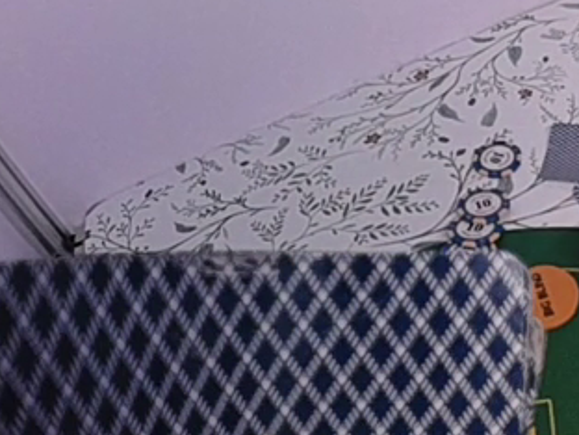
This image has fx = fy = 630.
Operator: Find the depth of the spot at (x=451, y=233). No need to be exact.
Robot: Approximately 44 cm.
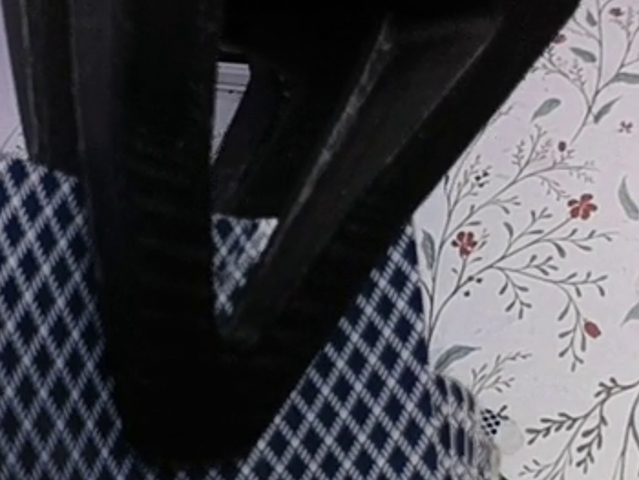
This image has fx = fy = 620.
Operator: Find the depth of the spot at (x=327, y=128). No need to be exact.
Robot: Approximately 8 cm.
